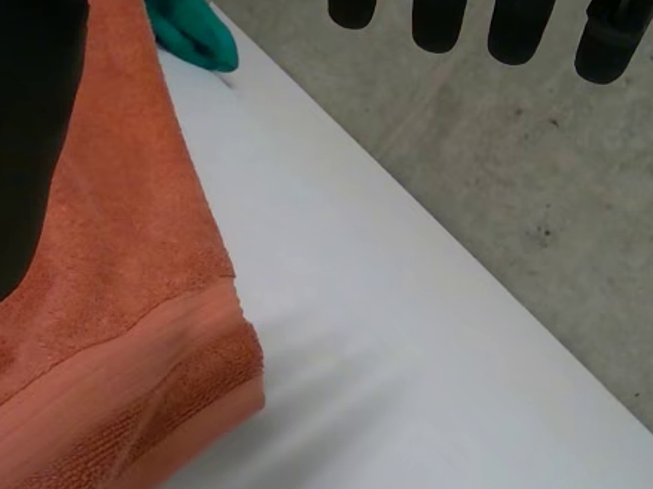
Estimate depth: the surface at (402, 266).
53.9 cm.
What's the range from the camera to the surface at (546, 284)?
64.8 cm.
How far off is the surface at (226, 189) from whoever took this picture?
45.5 cm.
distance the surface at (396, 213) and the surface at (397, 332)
21.5 cm.
